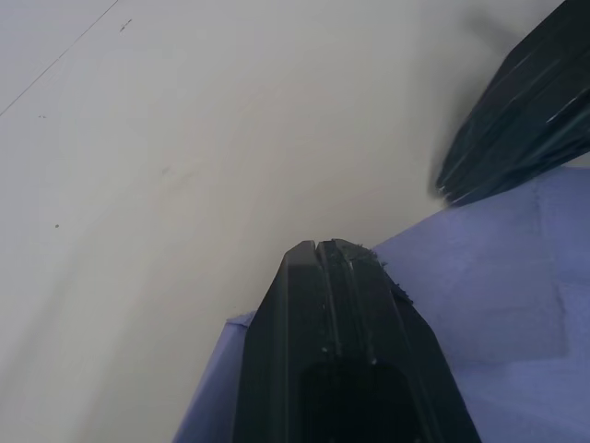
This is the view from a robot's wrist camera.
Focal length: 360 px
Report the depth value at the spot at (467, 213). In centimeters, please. 10.4 cm.
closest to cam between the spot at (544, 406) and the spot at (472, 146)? The spot at (544, 406).
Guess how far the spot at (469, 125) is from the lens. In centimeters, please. 10.3 cm.
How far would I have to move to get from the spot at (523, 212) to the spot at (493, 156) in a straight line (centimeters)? 1.9 cm.
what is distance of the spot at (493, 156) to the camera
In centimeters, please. 9.5 cm.
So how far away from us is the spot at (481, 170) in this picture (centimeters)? 9.7 cm.
